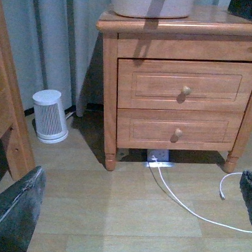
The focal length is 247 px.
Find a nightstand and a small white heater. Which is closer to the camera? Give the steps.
Nightstand: at (189, 91), depth: about 68.2 cm
Small white heater: at (51, 116), depth: about 92.5 cm
Comparison: 68.2 < 92.5
Closer to the camera: nightstand
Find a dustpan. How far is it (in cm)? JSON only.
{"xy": [154, 1], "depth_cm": 57.9}
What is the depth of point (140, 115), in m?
0.741
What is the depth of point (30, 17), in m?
0.860
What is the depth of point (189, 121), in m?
0.741
